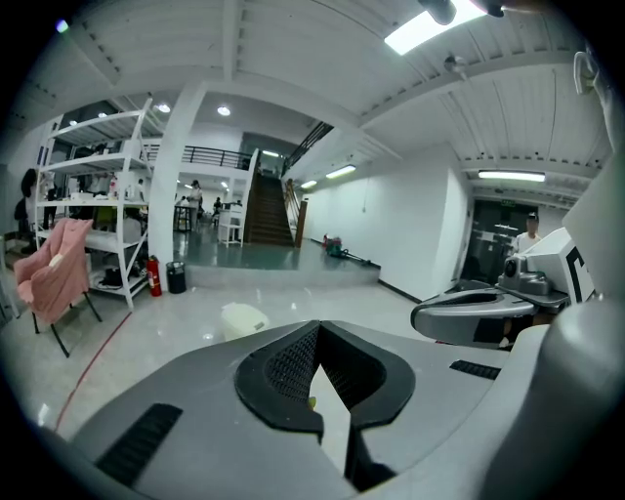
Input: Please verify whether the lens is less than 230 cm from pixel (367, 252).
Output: no
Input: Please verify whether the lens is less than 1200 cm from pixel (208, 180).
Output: yes
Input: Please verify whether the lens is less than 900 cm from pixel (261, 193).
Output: yes
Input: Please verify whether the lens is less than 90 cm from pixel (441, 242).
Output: no
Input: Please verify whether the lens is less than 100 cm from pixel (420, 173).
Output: no
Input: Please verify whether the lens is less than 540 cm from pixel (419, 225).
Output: yes
